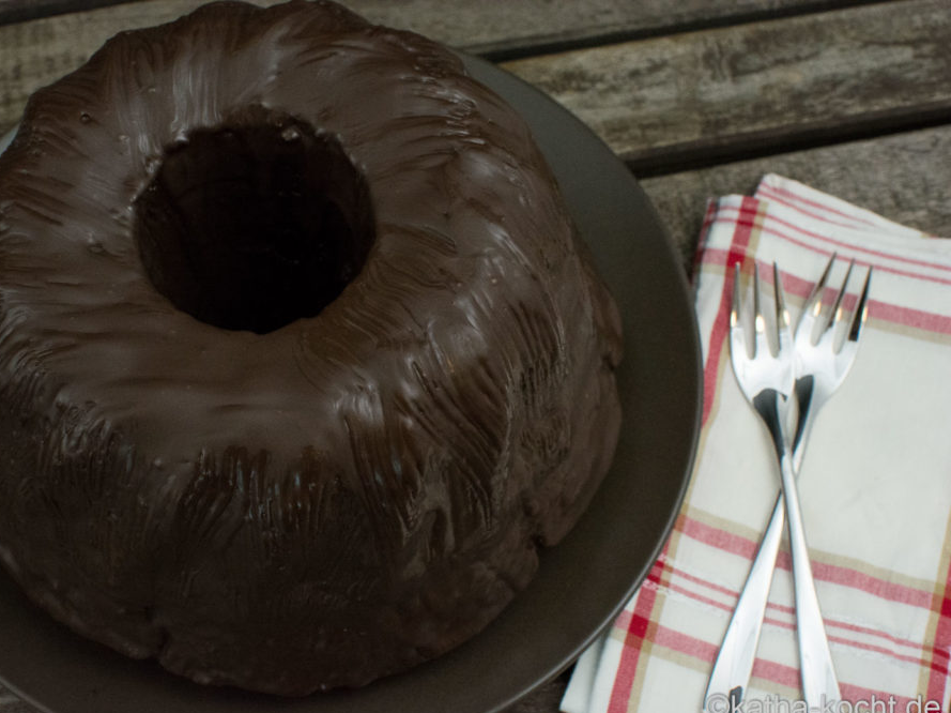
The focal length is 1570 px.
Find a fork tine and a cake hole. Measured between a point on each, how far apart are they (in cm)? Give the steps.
Fork tine: at (758, 314), depth ≈ 50.3 cm
Cake hole: at (255, 222), depth ≈ 45.4 cm
Difference in the image plane ≈ 15.9 cm
Depth difference = 50.3 − 45.4 = 4.9 cm
Distance = √(difference in the image plane² + depth difference²) = √(15.9² + 4.9²) = 16.6 cm
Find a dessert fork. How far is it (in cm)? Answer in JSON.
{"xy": [810, 399], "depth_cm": 49.0}
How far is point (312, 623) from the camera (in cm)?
40.7
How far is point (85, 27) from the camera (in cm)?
59.0
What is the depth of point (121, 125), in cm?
42.1
